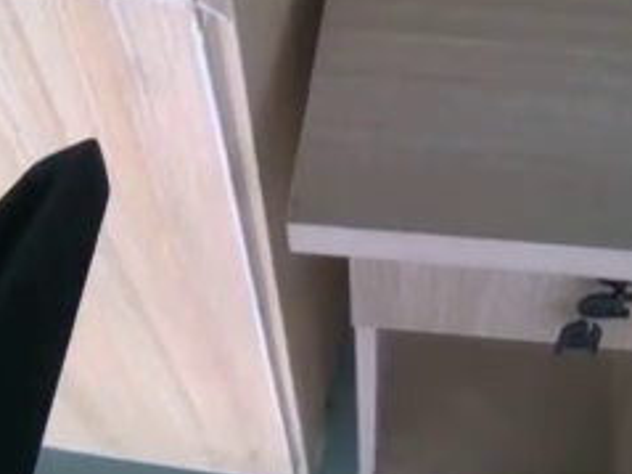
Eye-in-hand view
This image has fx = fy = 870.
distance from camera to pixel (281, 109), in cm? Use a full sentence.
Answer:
Measured from the camera, pixel (281, 109) is 51.6 centimeters away.
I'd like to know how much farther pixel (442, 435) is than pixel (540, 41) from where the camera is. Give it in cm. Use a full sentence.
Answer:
Subtracting the depth of pixel (540, 41) from that of pixel (442, 435) gives 48.9 centimeters.
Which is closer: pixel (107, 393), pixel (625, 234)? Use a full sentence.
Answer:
Weighing pixel (107, 393) against pixel (625, 234) for camera distance, the nearer is pixel (625, 234).
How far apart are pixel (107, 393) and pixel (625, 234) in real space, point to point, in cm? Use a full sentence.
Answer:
A straight line from pixel (107, 393) to pixel (625, 234) would be 56.6 centimeters long.
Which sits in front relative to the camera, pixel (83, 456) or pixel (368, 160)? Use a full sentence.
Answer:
Pixel (83, 456) and pixel (368, 160) differ in depth, and the closer of them is pixel (368, 160).
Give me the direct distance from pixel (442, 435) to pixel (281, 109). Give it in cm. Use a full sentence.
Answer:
Pixel (442, 435) and pixel (281, 109) sit about 57.4 centimeters from each other.
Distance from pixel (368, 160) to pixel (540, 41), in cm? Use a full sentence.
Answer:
The segment joining pixel (540, 41) and pixel (368, 160) has a length of 13.2 centimeters.
